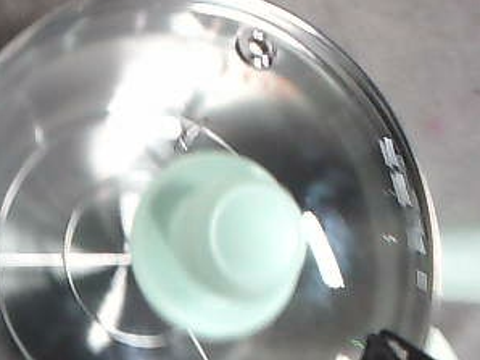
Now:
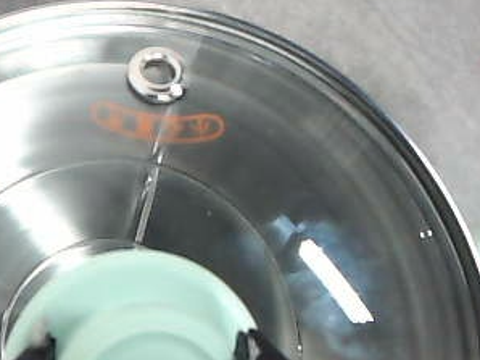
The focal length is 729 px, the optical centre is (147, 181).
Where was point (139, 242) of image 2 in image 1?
hidden
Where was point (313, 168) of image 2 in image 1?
[337, 135]
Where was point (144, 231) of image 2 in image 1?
hidden
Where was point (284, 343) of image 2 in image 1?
hidden
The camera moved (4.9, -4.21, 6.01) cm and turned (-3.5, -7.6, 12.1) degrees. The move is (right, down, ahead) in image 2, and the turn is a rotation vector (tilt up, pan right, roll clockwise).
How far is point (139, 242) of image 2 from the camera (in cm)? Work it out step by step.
Match in image 1: hidden, so can't triangulate
Estimated depth ≈ 18.5 cm
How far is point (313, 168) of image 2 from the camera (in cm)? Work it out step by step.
Match in image 1: (337, 135)
Lens distortion: small
With the camera's turn undone = (337, 135) rotated by (3.5, 7.6, -12.1) degrees = (426, 36)
Disparity in y = 36 - 168 = -132 px
Pixels from centre = 36 - 181 = -145 px
Depth = (focal length × move down - pixels from centre × move ahead) / disparity = (729 × (-4.21) - (-145) × 6.01) / (-132) = (-3069.09 - (-871.45)) / (-132) = -2197.64 / (-132) = 16.6 cm
